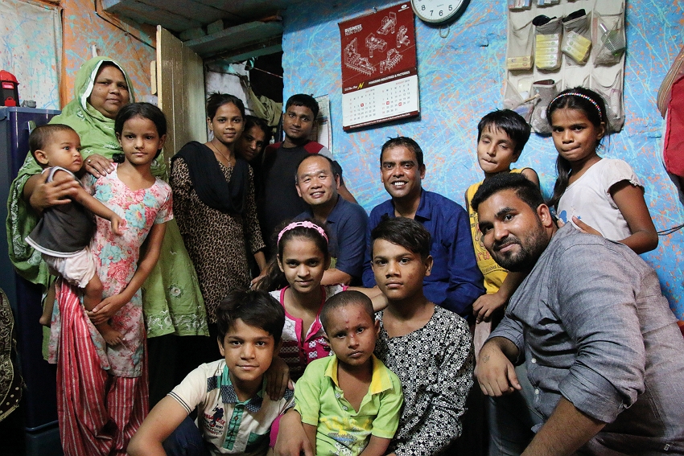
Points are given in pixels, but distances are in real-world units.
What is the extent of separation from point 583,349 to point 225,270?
6.49 feet

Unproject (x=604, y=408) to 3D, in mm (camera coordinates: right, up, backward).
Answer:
(673, -464, -1223)

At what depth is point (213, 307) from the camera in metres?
2.71

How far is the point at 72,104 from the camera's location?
2355 mm

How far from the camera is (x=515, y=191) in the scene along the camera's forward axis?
1.58 metres

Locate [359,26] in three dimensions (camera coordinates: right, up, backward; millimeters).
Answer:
(125, 1463, -3455)

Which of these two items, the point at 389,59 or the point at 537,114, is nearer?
the point at 537,114

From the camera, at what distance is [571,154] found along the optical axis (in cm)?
216

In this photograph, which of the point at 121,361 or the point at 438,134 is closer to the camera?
the point at 121,361

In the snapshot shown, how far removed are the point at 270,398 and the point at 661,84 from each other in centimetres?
246

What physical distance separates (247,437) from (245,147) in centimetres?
192

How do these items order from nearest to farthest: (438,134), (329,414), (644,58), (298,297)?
(329,414) < (298,297) < (644,58) < (438,134)

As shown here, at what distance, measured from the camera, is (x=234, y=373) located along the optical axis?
71.1 inches

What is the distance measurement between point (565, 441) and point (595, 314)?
0.35 metres

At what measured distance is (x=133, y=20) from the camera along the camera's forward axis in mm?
4156

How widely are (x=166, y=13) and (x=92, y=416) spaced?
325 cm

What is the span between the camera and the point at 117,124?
2.22 m

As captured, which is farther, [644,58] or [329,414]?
[644,58]

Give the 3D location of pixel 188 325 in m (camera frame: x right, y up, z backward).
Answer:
(-0.81, -0.51, -2.51)

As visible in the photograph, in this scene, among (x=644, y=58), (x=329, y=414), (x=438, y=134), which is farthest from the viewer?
(x=438, y=134)

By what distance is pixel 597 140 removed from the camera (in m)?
2.23

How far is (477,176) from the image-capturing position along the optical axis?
3.02 m

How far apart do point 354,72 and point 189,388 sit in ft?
8.29
